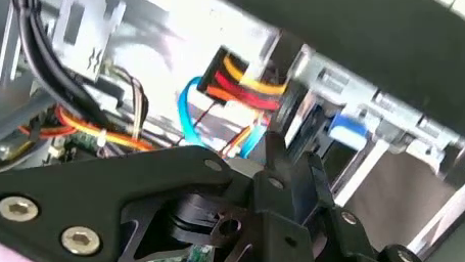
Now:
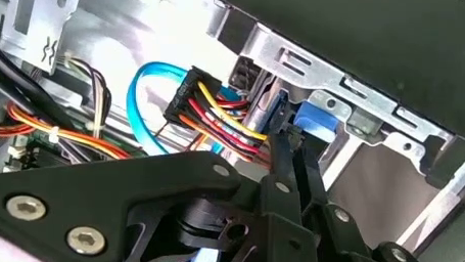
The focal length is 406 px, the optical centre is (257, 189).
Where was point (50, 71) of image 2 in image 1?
[94, 78]
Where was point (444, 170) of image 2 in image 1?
[459, 174]
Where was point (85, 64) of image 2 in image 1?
[124, 72]
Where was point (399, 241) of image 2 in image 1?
[418, 235]
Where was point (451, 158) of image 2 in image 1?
out of view
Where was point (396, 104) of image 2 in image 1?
[419, 117]
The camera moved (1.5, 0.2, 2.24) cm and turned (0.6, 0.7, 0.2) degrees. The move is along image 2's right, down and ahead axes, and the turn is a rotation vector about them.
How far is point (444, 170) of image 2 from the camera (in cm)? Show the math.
Same point in image 1: (459, 174)
Lens distortion: small
Corrected for the turn = (459, 174) rotated by (-0.6, -0.7, -0.2) degrees = (453, 178)
Parallax in x = 453 - 444 = 9 px, too small to triangulate
Estimated depth ≈ 15.3 cm
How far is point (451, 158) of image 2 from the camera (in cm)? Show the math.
Same point in image 1: out of view, so can't triangulate
Estimated depth ≈ 15.0 cm
